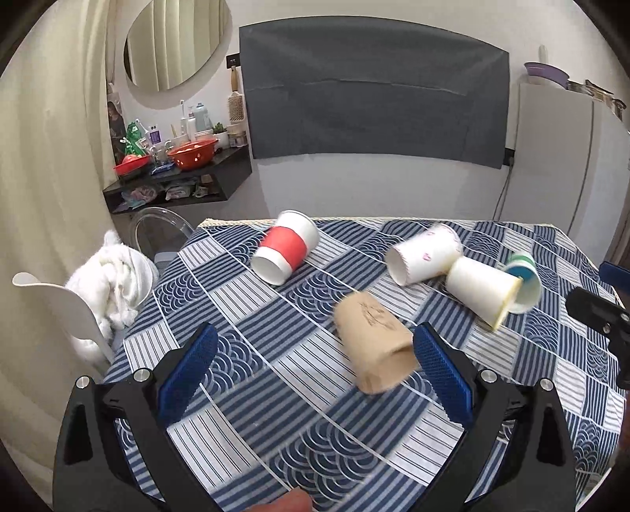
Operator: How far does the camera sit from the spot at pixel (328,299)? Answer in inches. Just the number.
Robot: 12.0
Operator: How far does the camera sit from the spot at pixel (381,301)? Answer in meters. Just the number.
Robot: 0.296
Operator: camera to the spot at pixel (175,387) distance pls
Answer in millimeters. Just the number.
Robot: 65
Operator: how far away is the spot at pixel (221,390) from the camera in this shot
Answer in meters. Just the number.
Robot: 0.206
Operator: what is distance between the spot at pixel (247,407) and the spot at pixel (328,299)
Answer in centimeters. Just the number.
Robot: 16.6
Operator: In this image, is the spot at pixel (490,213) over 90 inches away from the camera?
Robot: No
